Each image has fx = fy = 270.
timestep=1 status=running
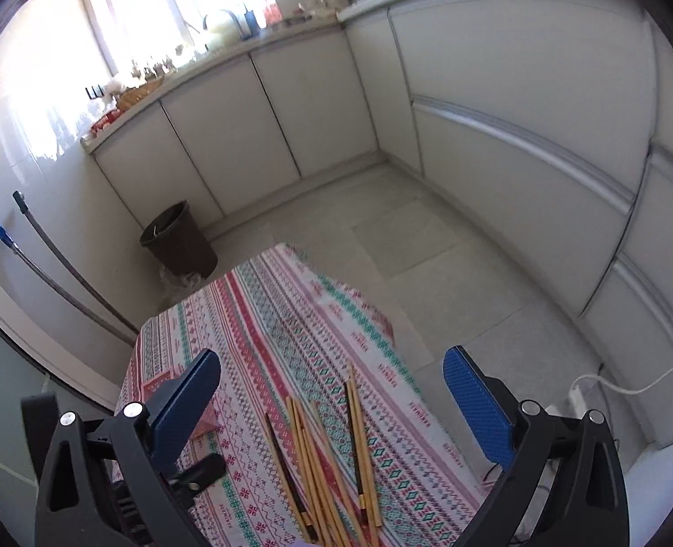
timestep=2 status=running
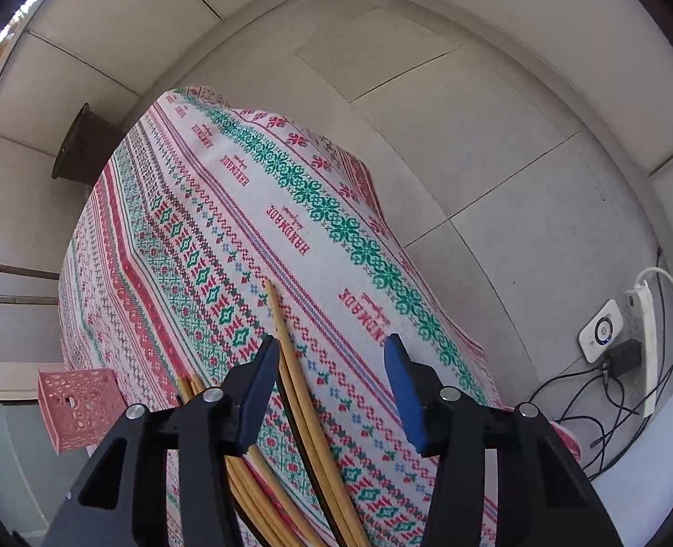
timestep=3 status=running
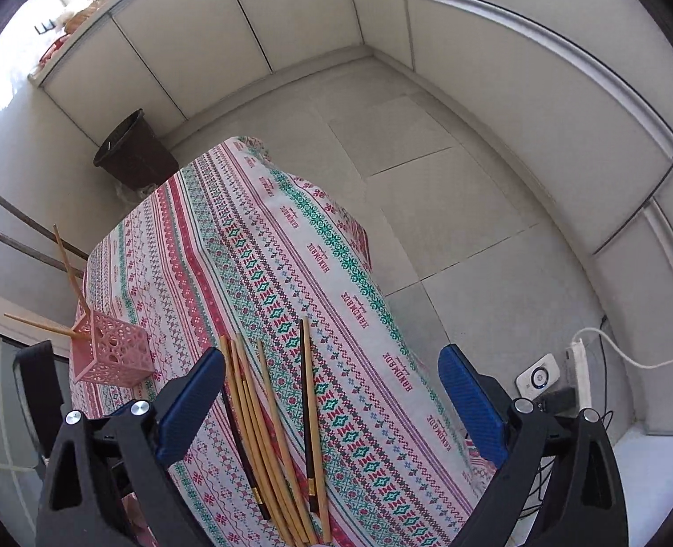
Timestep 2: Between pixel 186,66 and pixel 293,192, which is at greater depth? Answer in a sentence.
When pixel 186,66 and pixel 293,192 are compared by camera distance, the farther is pixel 186,66.
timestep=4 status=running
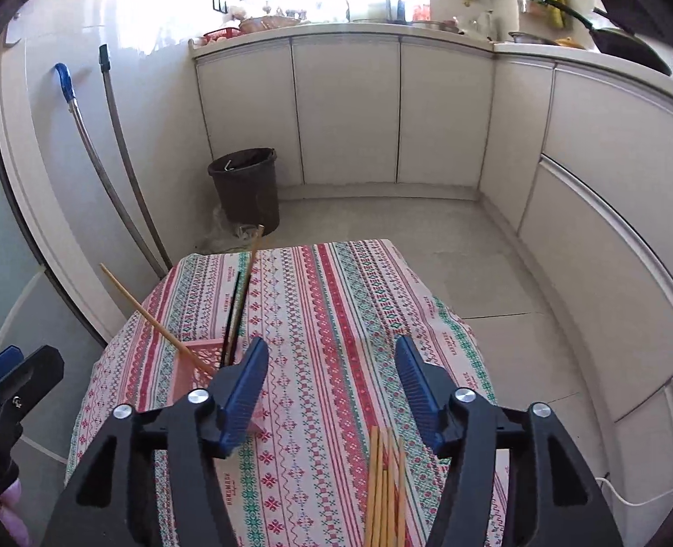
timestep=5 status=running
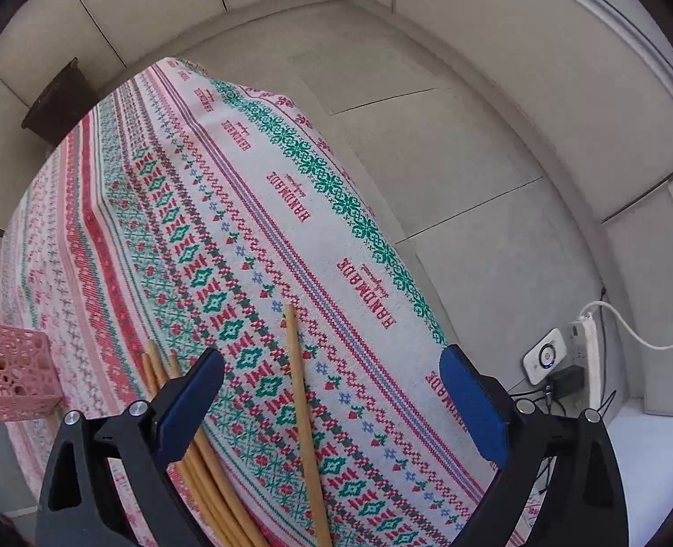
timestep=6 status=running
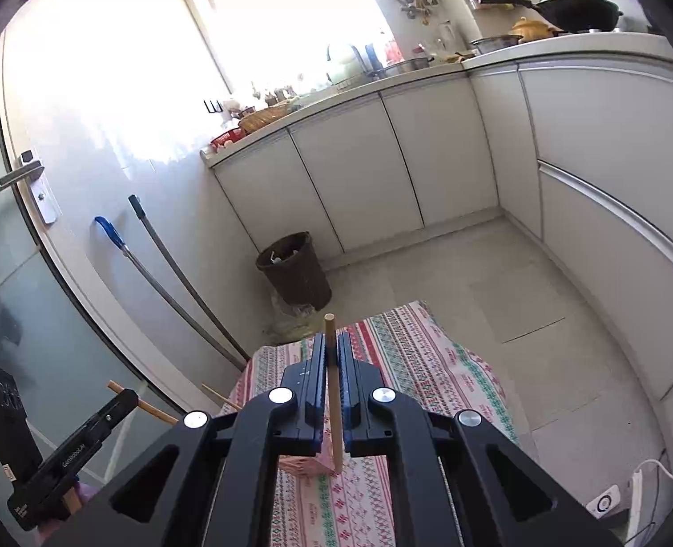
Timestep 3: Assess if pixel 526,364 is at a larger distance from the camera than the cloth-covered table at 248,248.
yes
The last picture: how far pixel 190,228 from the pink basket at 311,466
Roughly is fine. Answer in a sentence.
The real-world distance between pixel 190,228 and the pink basket at 311,466 is approximately 0.86 m.
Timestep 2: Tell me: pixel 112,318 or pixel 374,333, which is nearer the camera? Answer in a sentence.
Of pixel 112,318 and pixel 374,333, nearest the camera position is pixel 374,333.
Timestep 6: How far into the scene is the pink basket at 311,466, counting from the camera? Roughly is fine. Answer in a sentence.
From the lens, the pink basket at 311,466 is about 0.34 m away.
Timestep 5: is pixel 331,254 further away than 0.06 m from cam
yes
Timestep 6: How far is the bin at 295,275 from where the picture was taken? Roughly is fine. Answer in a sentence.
The bin at 295,275 lies at roughly 1.05 m from the camera.
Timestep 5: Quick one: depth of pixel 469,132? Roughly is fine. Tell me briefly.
The camera sees pixel 469,132 at a depth of 0.45 m.
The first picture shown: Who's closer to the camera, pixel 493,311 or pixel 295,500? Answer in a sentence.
Looking at pixel 493,311 and pixel 295,500, what sits nearer the lens is pixel 295,500.
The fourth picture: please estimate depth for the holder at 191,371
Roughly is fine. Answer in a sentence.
The distance from the camera to the holder at 191,371 comes out to 0.25 m.
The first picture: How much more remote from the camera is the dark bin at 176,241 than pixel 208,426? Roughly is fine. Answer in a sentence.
Relative to the camera, the dark bin at 176,241 is deeper than pixel 208,426 by 0.56 m.
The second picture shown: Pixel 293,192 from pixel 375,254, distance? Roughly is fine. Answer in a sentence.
The real-world distance between pixel 293,192 and pixel 375,254 is approximately 0.06 m.
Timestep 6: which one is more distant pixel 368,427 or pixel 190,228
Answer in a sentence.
Between pixel 368,427 and pixel 190,228, the more distant from the lens is pixel 190,228.
